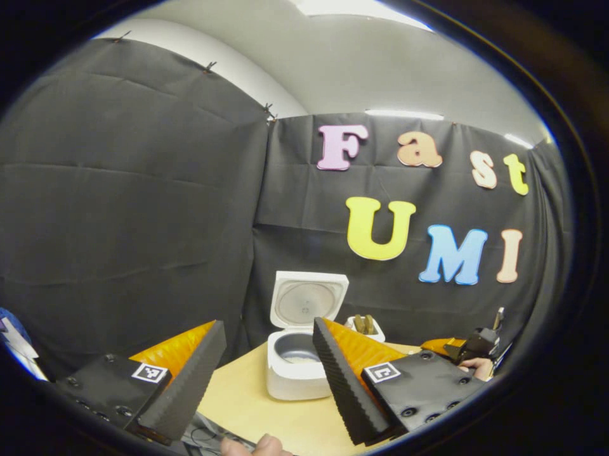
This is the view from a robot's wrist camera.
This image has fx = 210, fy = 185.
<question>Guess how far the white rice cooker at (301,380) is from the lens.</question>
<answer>0.376 meters</answer>
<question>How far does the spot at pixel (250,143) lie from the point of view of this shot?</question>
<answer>1.161 meters</answer>
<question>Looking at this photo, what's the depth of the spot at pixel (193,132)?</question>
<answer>0.748 meters</answer>
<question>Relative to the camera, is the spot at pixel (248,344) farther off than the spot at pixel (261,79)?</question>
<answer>no</answer>
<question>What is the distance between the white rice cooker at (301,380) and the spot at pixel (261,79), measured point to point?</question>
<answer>3.289 meters</answer>
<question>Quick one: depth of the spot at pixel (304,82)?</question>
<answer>2.315 meters</answer>
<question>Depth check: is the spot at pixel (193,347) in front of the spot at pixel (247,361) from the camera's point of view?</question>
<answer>yes</answer>
